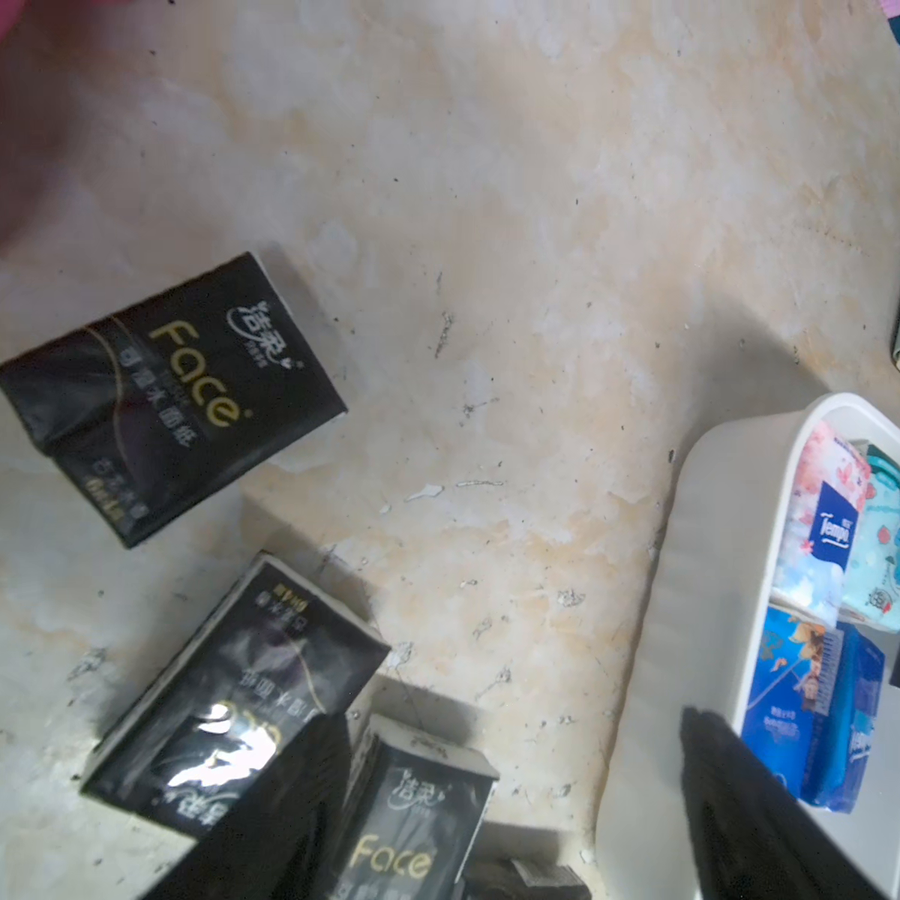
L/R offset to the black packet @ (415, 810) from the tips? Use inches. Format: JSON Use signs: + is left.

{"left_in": 1.4}

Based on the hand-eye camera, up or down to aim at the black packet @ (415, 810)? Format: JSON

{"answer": "down"}

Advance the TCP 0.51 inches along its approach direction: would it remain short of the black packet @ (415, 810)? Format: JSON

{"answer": true}

